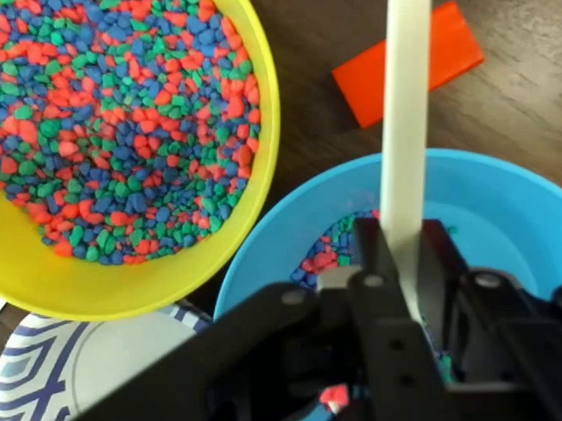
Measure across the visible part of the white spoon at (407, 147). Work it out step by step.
Actual size ~ 1.2 cm
Edges: (382, 147), (426, 148)
Size in pixels = sqrt((426 - 382)**2 + (148 - 147)**2) = 44 px
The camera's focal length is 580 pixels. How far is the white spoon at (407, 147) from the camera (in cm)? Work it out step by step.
Depth = focal length * actual size / size in pixels = 580 * 1.2 / 44 = 15.8 cm
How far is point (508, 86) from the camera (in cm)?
27.3
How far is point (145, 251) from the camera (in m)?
0.274
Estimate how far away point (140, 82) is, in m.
0.268
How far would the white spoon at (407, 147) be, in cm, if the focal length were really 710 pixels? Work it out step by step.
Depth = focal length * actual size / size in pixels = 710 * 1.2 / 44 = 19.4 cm
